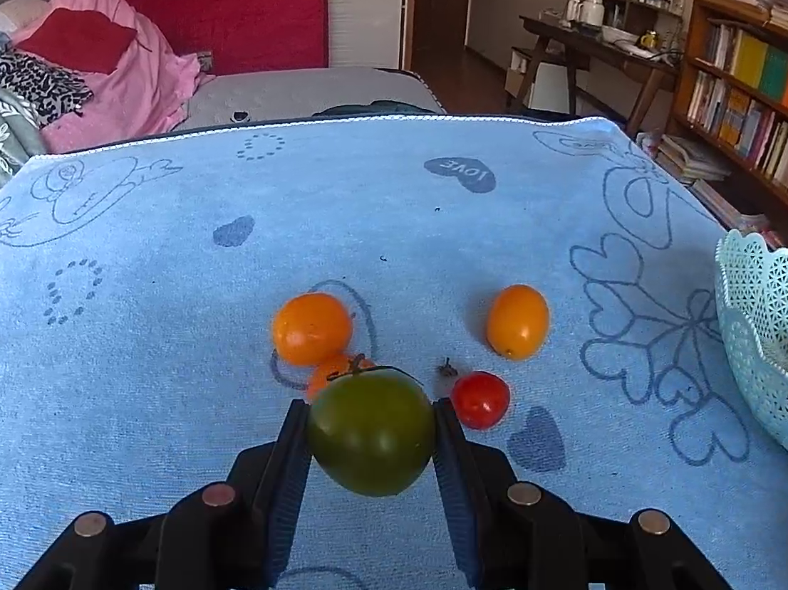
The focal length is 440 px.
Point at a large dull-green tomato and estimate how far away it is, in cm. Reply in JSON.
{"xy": [372, 440], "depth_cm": 10.1}
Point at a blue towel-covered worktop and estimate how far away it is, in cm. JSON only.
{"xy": [127, 400], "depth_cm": 20.2}
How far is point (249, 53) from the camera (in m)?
2.516
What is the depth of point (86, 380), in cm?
20.6
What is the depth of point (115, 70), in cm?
123.0
